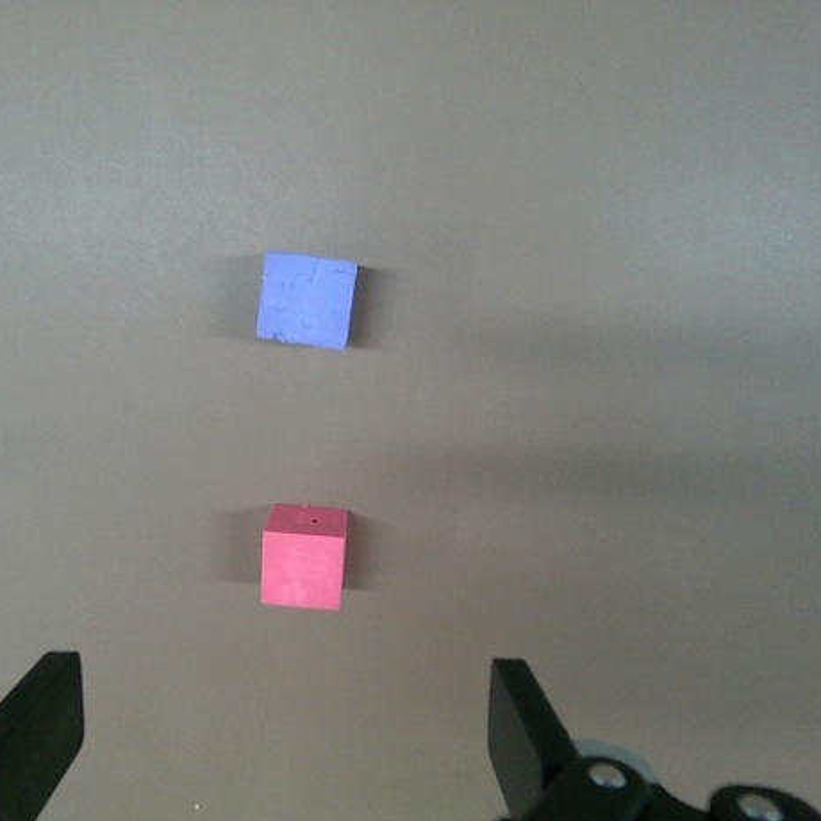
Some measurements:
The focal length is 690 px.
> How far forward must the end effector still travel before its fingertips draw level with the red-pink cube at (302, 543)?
340mm
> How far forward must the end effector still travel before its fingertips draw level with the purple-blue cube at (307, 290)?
311mm
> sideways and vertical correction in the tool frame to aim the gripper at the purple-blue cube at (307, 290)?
5mm to the left; 133mm up
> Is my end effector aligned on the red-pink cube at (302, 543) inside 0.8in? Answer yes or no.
no
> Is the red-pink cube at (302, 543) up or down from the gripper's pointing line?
down
